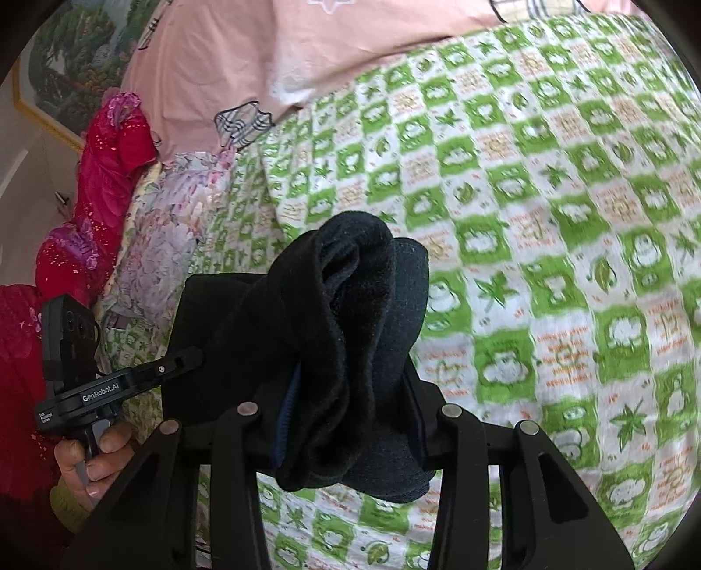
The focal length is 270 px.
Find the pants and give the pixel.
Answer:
[333, 316]

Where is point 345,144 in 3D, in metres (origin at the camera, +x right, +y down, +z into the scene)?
(-0.004, -0.177, 0.297)

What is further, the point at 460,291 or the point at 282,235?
the point at 282,235

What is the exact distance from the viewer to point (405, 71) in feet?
0.818

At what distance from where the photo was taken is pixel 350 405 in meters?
0.090

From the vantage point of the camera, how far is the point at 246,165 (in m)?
0.461

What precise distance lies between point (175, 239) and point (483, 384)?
57.1cm

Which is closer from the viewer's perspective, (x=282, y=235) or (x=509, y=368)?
(x=509, y=368)

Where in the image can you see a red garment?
(109, 154)

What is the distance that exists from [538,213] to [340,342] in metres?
0.175

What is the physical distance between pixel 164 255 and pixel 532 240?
588 mm

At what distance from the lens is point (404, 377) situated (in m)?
0.101

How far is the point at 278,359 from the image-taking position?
12.4 centimetres

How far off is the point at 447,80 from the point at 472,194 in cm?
15.8

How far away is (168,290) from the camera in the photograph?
462 millimetres

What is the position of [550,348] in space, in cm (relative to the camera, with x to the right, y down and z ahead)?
(12.1, 3.5, 12.5)

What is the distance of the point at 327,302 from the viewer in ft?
0.298

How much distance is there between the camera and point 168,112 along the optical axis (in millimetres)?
389

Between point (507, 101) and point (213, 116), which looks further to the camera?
point (213, 116)
